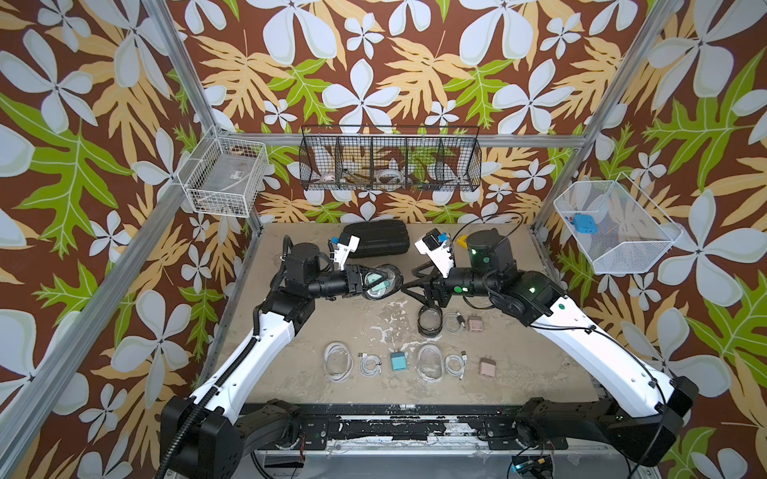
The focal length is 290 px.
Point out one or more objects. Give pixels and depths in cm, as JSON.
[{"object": "teal charger", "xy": [398, 360], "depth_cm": 86.4}, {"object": "pink charger", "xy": [487, 365], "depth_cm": 85.5}, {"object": "white wire basket", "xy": [225, 177], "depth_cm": 87.0}]
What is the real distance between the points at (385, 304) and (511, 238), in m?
0.622
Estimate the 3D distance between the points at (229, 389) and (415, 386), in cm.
54.8
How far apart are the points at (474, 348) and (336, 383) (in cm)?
43.0
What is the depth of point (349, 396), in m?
0.827
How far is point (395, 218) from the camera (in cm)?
124.8
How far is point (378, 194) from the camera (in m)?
1.156
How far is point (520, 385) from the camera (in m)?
0.839
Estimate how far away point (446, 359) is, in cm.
87.5
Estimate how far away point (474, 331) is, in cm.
93.4
